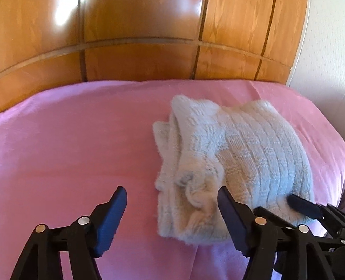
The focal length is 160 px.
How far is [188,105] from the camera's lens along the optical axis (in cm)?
21.5

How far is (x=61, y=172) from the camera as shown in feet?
0.635

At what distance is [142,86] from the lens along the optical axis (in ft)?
1.408

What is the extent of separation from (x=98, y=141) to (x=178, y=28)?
0.425 meters

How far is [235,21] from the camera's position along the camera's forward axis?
459 millimetres

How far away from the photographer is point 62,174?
19.1 cm

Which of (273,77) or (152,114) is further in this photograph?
(273,77)

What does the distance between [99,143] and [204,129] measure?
0.566ft

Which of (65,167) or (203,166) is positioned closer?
(203,166)

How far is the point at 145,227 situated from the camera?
6.26 inches

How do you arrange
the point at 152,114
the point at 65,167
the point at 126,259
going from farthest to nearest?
the point at 152,114 > the point at 65,167 > the point at 126,259

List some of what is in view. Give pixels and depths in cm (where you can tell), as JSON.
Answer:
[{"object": "folded cream knitted sweater", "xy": [238, 152], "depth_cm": 17.8}, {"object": "pink bedsheet", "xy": [55, 144], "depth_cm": 23.2}, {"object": "pale wall", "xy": [340, 53]}]

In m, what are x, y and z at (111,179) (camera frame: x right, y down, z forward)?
(-0.083, 0.053, 0.201)

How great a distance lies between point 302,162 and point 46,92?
0.611 m

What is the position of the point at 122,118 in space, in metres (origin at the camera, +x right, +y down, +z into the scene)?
(-0.100, -0.044, 0.308)

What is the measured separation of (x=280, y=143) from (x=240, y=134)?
0.067 metres

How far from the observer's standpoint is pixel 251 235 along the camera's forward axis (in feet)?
0.203

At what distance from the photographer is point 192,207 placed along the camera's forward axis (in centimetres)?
14.2
